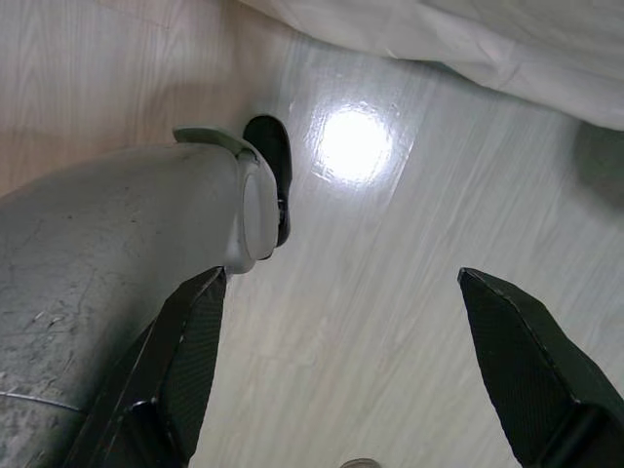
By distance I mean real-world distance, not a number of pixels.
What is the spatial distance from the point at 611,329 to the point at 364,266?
45.2 cm

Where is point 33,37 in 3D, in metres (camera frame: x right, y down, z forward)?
(-0.362, -0.249, 0.514)

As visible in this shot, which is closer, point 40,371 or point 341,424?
point 40,371

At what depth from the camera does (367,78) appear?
532 mm

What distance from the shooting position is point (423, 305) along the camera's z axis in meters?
0.654

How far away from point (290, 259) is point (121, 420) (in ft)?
1.807

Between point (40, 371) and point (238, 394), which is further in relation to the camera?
point (238, 394)

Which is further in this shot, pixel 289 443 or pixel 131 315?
pixel 289 443

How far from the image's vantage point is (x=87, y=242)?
4.13 inches

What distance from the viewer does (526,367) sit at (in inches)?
3.11

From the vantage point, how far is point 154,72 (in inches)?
20.77

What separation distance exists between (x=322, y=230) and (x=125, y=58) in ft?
1.171

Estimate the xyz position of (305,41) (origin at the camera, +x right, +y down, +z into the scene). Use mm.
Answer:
(-7, -245, 517)

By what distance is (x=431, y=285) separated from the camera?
2.059 ft

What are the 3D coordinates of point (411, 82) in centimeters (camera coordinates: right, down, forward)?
(13.6, -19.8, 53.3)

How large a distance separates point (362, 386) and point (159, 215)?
26.12 inches

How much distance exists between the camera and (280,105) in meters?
0.543

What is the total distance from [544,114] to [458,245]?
21.7 cm

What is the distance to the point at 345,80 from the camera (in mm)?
533

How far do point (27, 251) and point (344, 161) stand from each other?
501mm

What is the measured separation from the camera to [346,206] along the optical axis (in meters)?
0.590
